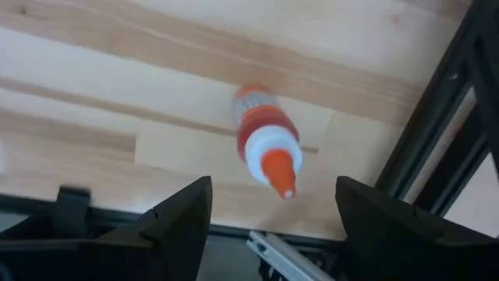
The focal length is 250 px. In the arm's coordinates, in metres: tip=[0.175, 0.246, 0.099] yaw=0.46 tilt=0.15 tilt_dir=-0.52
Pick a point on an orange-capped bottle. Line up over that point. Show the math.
Orange-capped bottle: at (265, 144)
Spot straight below the gripper: (274, 184)
Offset right in the picture ≈ -0.002 m
Offset up in the picture ≈ 0.010 m
Picture right, in the arm's axes = (cos(yaw), sin(yaw)) = (cos(0.46), sin(0.46)) = (0.896, 0.444)
Picture up, in the arm's axes = (-sin(yaw), cos(yaw)) = (-0.444, 0.896)
Move = offset right × picture right + offset up × picture up = -0.002 × (0.896, 0.444) + 0.010 × (-0.444, 0.896) = (-0.006, 0.008) m
New position = tip + move = (0.175, 0.246) + (-0.006, 0.008) = (0.169, 0.254) m
Length of the move = √((-0.006)² + 0.008²) = 0.010 m
Already lined up (within 0.02 m)? 0.010 < 0.02, so yes
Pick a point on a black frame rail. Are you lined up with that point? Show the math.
Black frame rail: at (437, 117)
Spot straight below the gripper: (274, 184)
Offset right in the picture ≈ 0.157 m
Offset up in the picture ≈ -0.013 m (as if seen from straight overhead; perspective puts the point's pixel above the landing spot)
Picture right, in the arm's axes = (cos(yaw), sin(yaw)) = (cos(0.46), sin(0.46)) = (0.896, 0.444)
Picture up, in the arm's axes = (-sin(yaw), cos(yaw)) = (-0.444, 0.896)
Move = offset right × picture right + offset up × picture up = 0.157 × (0.896, 0.444) + (-0.013) × (-0.444, 0.896) = (0.146, 0.058) m
New position = tip + move = (0.175, 0.246) + (0.146, 0.058) = (0.321, 0.304) m
Length of the move = √(0.146² + 0.058²) = 0.157 m
Lined up (within 0.02 m)? 0.157 ≥ 0.02, so no
